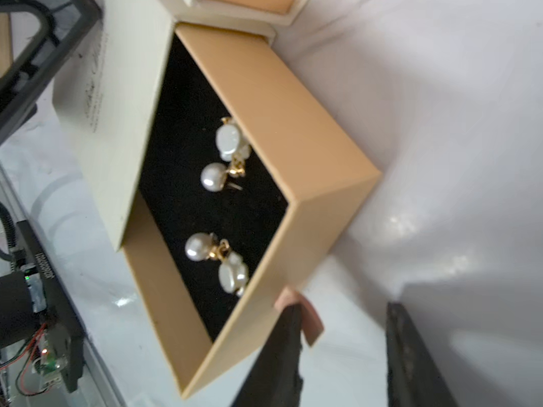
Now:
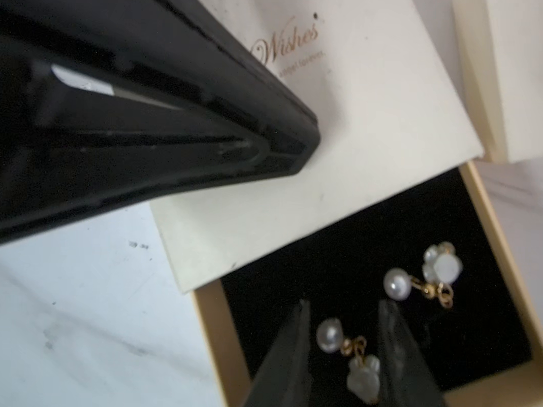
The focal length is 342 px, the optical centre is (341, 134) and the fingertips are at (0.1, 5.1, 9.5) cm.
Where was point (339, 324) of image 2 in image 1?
[207, 236]
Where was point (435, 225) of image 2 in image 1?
[200, 106]
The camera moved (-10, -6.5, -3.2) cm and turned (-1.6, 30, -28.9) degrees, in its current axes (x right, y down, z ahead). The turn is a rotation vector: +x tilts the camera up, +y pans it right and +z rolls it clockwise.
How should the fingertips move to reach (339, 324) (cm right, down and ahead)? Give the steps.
Match in image 1: (207, 236)
Lens distortion: small
Without the rotation = (207, 236) rotated by (1.6, -30, 28.9) degrees = (-136, 98)
Shift in x = -136 − 339 = -475 px
Pixels from centre = -136 − 341 = -477 px
Depth = (focal length × move right − pixels from centre × move ahead) ÷ shift = (342 × (-10) − (-477) × (-3.2)) ÷ (-475) = (-3420 − 1526.4) ÷ (-475) = -4946.4 ÷ (-475) = 10.4 cm
Right of the camera ≈ -0.1 cm
Down from the camera ≈ 5.4 cm
Offset = (right, down, depth) − fingertips = (-0.1, 5.4, 10.4) − (0.1, 5.1, 9.5) = (-0.2, 0.3, 0.9) cm
Would closing now pinch that exact spot? maybe
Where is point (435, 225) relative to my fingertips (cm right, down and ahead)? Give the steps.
Match in image 1: (200, 106)
Lens distortion: small
Without the rotation = (200, 106) rotated by (1.6, -30, 28.9) degrees = (-34, -74)
Shift in x = -34 − 435 = -469 px
Pixels from centre = -34 − 341 = -375 px
Depth = (focal length × move right − pixels from centre × move ahead) ÷ shift = (342 × (-10) − (-375) × (-3.2)) ÷ (-469) = (-3420 − 1200) ÷ (-469) = -4620 ÷ (-469) = 9.9 cm
Right of the camera ≈ 2.7 cm
Down from the camera ≈ 2.4 cm
Offset = (right, down, depth) − fingertips = (2.7, 2.4, 9.9) − (0.1, 5.1, 9.5) = (2.6, -2.7, 0.4) cm
Would closing now pinch that exact spot? no
